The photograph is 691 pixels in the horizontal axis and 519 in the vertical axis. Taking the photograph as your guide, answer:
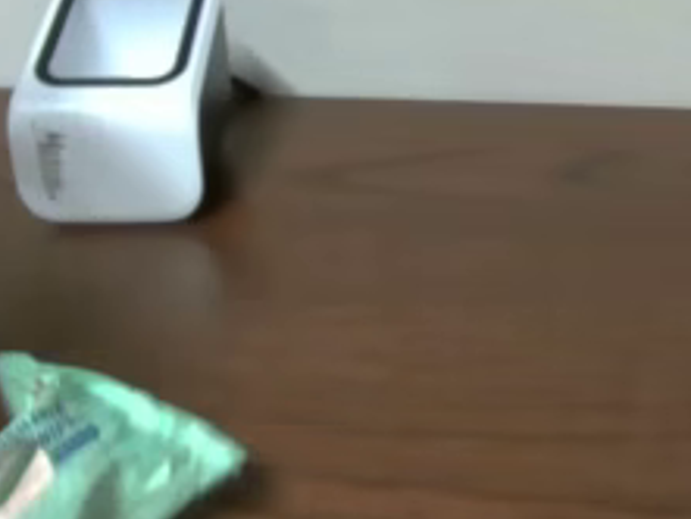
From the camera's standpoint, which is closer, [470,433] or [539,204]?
[470,433]

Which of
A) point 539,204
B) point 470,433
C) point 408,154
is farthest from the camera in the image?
point 408,154

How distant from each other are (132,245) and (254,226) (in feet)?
0.18

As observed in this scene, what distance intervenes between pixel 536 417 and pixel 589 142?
0.765 ft

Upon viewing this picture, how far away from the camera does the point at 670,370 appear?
1.224 ft

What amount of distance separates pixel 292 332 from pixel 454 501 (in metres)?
0.12

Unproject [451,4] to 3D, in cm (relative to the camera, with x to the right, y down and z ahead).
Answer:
(6.2, -14.6, 57.7)

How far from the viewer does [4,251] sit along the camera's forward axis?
1.600 feet

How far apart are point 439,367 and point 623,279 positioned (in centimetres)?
9.9

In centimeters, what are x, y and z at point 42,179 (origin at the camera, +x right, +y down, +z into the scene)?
(-13.6, -3.7, 49.1)

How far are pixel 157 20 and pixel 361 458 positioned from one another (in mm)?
266

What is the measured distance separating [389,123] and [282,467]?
0.928 ft

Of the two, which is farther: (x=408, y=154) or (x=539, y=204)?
(x=408, y=154)

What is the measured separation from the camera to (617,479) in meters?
0.33

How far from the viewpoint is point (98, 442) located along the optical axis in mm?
293

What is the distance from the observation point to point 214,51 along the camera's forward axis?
1.692 ft

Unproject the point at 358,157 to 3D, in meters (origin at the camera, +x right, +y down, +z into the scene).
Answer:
(0.009, -0.054, 0.547)

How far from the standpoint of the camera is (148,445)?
29.6cm

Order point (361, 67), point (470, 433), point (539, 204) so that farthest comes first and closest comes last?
point (361, 67) > point (539, 204) > point (470, 433)

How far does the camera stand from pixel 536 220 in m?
0.48

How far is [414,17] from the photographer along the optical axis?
23.04 inches

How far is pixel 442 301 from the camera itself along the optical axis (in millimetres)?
426
